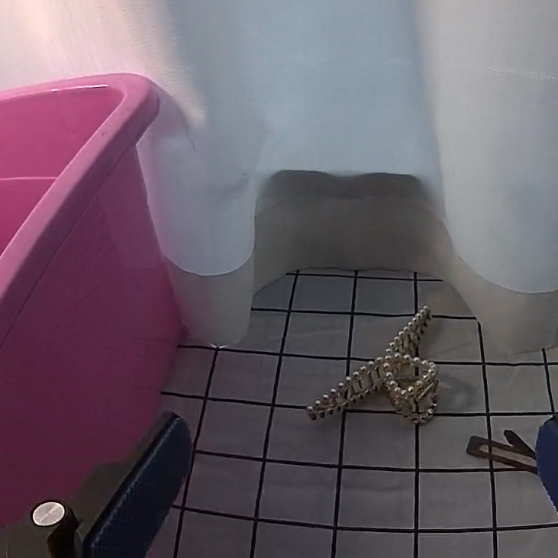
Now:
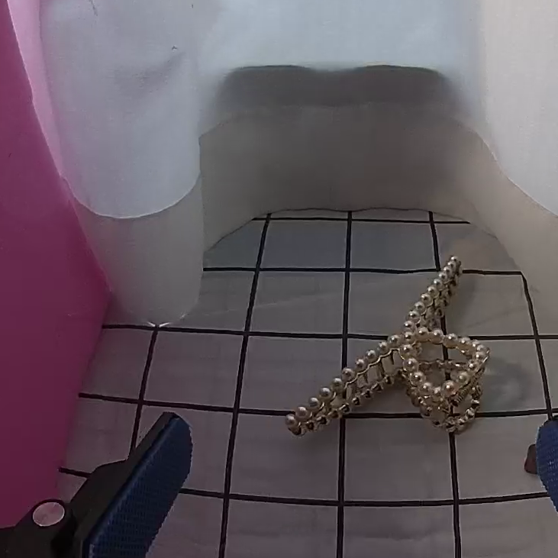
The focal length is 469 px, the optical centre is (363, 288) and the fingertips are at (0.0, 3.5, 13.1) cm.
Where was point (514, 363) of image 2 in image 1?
[464, 380]
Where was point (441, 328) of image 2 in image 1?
[413, 354]
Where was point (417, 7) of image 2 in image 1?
[401, 133]
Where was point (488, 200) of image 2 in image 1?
[449, 266]
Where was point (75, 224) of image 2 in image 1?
[165, 275]
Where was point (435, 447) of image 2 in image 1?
[405, 433]
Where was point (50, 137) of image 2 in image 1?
[156, 220]
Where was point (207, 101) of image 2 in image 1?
[260, 193]
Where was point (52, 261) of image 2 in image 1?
[148, 302]
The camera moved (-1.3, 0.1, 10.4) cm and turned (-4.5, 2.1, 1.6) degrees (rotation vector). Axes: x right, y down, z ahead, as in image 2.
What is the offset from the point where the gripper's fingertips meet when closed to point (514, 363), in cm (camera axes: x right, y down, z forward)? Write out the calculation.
Match in image 1: (464, 380)
Lens distortion: small
With the camera's turn undone = (464, 380) rotated by (4.5, -2.1, -1.6) degrees = (447, 339)
Disparity in x = 447 - 514 = -67 px
Pixels from centre = 447 - 363 = 84 px
Depth = (focal length * move right - pixels from centre * move ahead) / disparity = (469 * (-1.3) - 84 * 10.4) / (-67) = (-609.7 - 873.6) / (-67) = -1483.3 / (-67) = 22.1 cm
Right of the camera: about 7.4 cm
Down from the camera: about 3.7 cm
Offset = (right, down, depth) - fingertips = (7.4, 3.7, 22.1) - (0.0, 3.5, 13.1) = (7.4, 0.2, 9.0) cm
Between the fingers? no
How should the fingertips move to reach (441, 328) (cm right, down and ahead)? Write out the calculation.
Match in image 1: (413, 354)
Lens distortion: small
With the camera's turn undone = (413, 354) rotated by (4.5, -2.1, -1.6) degrees = (397, 315)
Disparity in x = 397 - 441 = -44 px
Pixels from centre = 397 - 363 = 34 px
Depth = (focal length * move right - pixels from centre * move ahead) / disparity = (469 * (-1.3) - 34 * 10.4) / (-44) = (-609.7 - 353.6) / (-44) = -963.3 / (-44) = 21.9 cm
Right of the camera = (x - centre x) * depth / focal length = (441 - 363) * 21.9 / 469 = 3.6 cm
Down from the camera = (y - centre y) * depth / focal length = (328 - 288) * 21.9 / 469 = 1.9 cm
Offset = (right, down, depth) - fingertips = (3.6, 1.9, 21.9) - (0.0, 3.5, 13.1) = (3.6, -1.6, 8.8) cm
Between the fingers? no
